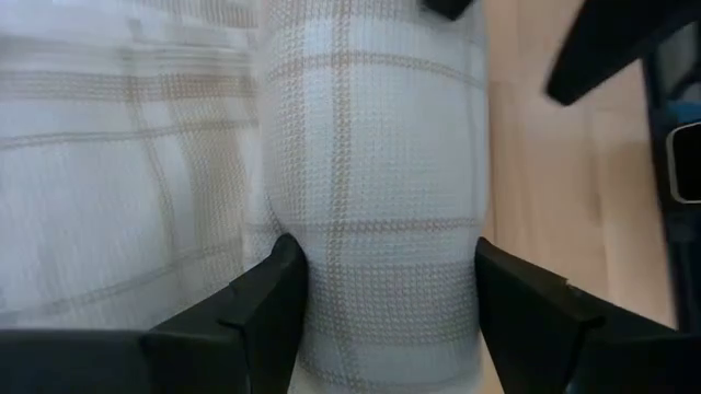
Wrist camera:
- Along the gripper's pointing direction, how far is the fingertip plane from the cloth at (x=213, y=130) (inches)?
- 0.7 in.
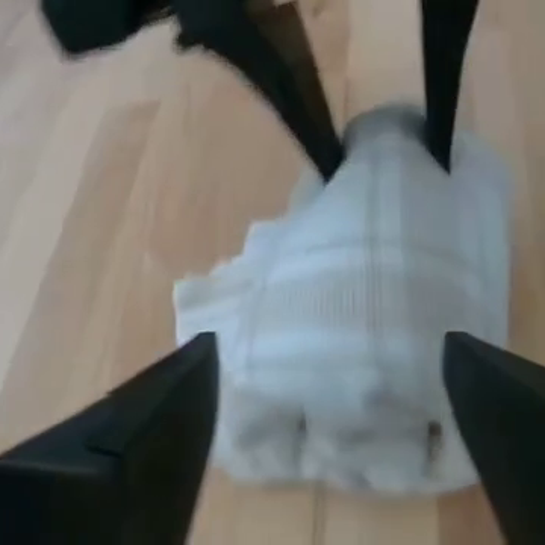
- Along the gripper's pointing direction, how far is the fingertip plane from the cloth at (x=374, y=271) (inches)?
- 1.9 in.
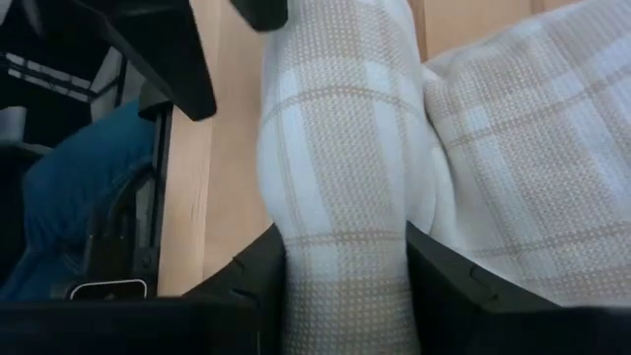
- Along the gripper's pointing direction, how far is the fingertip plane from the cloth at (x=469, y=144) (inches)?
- 1.8 in.
